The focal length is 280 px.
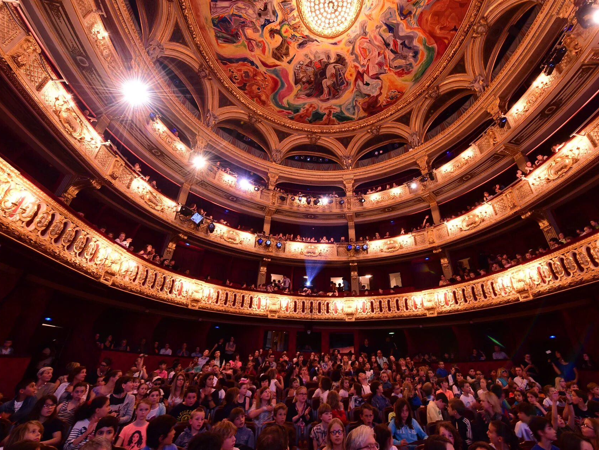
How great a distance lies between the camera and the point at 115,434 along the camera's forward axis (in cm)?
336

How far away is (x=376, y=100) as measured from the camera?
20.0m

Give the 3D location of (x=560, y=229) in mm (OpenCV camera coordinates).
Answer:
(11129, 211, 11192)

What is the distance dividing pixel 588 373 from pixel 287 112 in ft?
68.2

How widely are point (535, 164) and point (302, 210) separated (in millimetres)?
12853

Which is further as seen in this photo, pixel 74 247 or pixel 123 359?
pixel 123 359

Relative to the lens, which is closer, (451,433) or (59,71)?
(451,433)

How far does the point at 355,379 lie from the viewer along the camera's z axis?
337 inches

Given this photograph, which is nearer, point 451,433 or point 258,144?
point 451,433

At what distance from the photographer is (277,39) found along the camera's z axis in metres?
17.4

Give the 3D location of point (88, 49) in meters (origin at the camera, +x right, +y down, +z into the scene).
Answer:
(-7.01, -5.88, 9.97)

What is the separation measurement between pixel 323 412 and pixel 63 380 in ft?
18.0

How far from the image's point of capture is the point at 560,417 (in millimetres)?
4832

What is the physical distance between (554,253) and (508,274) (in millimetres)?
1955

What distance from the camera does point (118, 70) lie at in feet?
37.5

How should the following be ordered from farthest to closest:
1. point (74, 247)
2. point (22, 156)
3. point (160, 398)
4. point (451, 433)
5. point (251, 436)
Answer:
point (22, 156) → point (74, 247) → point (160, 398) → point (251, 436) → point (451, 433)

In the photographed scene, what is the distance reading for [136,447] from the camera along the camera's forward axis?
12.0 feet

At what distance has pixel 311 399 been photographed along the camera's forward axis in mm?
5971

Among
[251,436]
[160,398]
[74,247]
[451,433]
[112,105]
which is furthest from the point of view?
[112,105]

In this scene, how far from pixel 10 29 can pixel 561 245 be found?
16.2m

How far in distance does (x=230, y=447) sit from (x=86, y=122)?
35.1 ft

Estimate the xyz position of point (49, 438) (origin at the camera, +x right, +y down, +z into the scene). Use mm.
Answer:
(-3006, 2588, 3634)

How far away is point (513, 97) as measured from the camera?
45.4 feet
